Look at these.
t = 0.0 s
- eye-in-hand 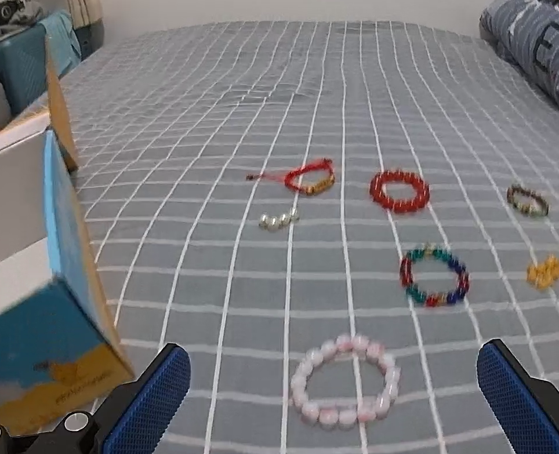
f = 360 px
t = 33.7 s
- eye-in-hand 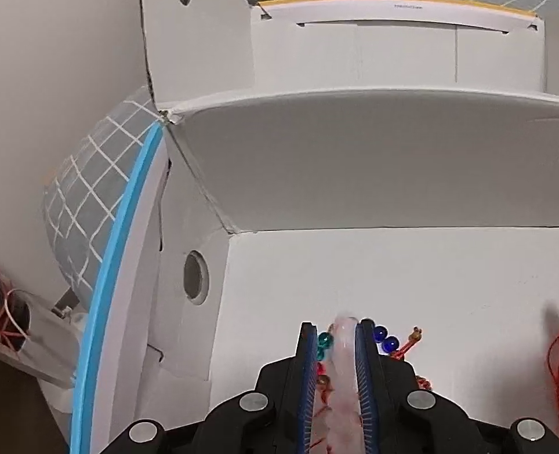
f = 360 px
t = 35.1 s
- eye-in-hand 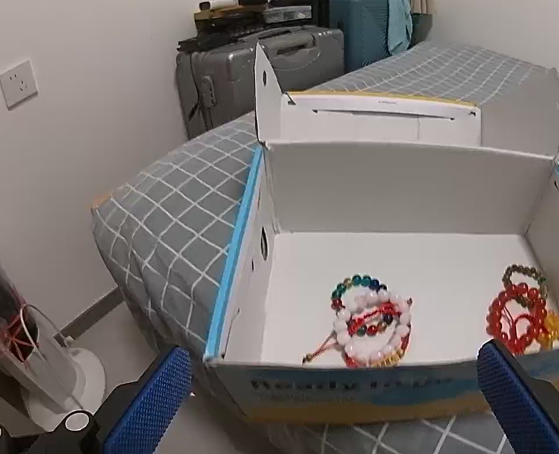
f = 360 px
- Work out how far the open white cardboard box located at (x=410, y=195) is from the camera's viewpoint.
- 36.8 centimeters or so.
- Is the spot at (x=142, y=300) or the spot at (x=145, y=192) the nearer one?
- It looks like the spot at (x=142, y=300) is nearer.
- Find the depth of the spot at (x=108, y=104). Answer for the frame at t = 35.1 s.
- Close to 82.9 centimeters.
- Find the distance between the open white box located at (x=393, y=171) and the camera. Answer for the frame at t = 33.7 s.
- I'd estimate 19.9 centimeters.
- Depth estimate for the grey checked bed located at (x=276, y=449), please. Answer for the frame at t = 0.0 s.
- 18.5 centimeters, roughly.
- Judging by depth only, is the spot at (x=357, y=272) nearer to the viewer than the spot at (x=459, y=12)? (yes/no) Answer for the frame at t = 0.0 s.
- yes
